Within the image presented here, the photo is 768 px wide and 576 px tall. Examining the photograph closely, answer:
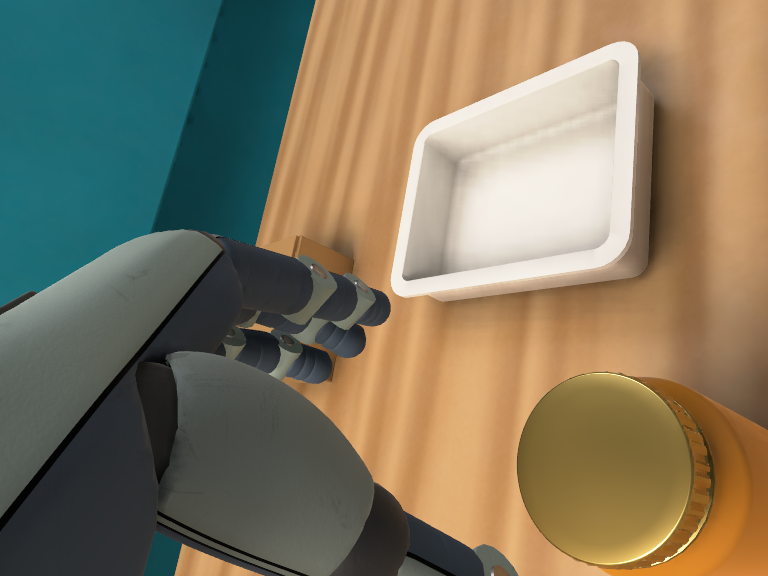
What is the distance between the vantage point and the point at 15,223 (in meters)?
1.046

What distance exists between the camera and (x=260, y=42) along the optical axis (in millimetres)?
1685

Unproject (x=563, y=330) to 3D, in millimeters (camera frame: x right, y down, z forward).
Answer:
(123, 29, 406)

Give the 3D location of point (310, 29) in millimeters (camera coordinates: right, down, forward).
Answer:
(-113, -397, 909)

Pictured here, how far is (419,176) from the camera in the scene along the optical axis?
0.501 m

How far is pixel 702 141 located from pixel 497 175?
0.163 m

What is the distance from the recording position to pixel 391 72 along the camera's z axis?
2.260 feet

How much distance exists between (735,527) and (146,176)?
1223mm

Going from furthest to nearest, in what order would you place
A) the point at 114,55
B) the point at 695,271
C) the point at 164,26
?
the point at 164,26 > the point at 114,55 > the point at 695,271

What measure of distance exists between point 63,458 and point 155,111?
4.356 feet

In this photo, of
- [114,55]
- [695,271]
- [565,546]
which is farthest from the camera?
[114,55]

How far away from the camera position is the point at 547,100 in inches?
17.28

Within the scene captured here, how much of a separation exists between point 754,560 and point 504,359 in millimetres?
226

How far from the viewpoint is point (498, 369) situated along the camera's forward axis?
436 mm

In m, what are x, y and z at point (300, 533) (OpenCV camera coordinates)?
(-0.011, 0.034, 0.081)

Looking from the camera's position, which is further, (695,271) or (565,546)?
(695,271)

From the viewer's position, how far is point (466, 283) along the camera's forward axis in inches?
16.47

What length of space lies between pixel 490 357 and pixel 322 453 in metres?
0.373

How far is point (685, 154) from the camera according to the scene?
1.256ft

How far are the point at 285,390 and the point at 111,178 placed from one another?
1224 mm

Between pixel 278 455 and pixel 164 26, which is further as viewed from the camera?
pixel 164 26

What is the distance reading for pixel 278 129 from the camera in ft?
5.542

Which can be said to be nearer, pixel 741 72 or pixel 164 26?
pixel 741 72
